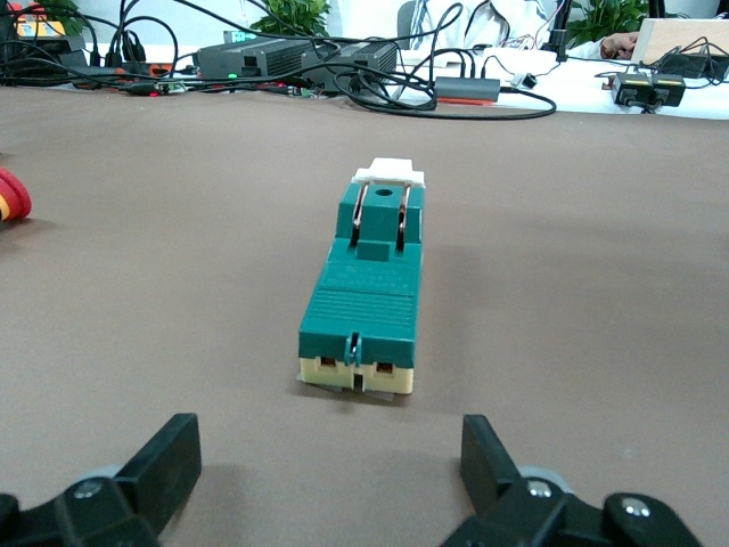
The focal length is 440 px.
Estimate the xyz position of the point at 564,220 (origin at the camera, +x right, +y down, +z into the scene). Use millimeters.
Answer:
(136, -40, 303)

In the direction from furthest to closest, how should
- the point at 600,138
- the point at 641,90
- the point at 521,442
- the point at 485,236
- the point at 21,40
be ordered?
the point at 21,40 → the point at 641,90 → the point at 600,138 → the point at 485,236 → the point at 521,442

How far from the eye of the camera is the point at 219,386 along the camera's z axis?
0.571 ft

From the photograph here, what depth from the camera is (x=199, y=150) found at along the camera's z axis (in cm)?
42.8

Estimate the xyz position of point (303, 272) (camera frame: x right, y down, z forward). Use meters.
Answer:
(-0.036, -0.003, 0.246)

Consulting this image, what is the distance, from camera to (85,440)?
15.3 centimetres

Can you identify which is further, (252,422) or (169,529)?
(252,422)

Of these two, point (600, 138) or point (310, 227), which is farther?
point (600, 138)

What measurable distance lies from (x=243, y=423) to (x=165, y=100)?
0.605m

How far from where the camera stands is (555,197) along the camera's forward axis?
13.31 inches

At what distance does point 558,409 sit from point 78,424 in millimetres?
177

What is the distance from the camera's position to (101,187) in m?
0.350

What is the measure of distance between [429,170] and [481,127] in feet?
0.543

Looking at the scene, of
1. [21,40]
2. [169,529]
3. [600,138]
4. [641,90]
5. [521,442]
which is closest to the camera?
[169,529]

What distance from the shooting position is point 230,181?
36.2 cm

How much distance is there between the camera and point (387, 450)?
15.0 cm

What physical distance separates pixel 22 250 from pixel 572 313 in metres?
0.315

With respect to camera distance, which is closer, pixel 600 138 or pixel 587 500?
pixel 587 500

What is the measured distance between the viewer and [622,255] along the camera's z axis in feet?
0.866

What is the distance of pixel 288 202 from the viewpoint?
12.86 inches

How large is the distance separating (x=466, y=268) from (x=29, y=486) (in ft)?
0.689

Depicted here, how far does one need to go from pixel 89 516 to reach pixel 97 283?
17.0 centimetres

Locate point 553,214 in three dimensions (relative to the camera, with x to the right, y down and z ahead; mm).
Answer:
(131, -45, 312)
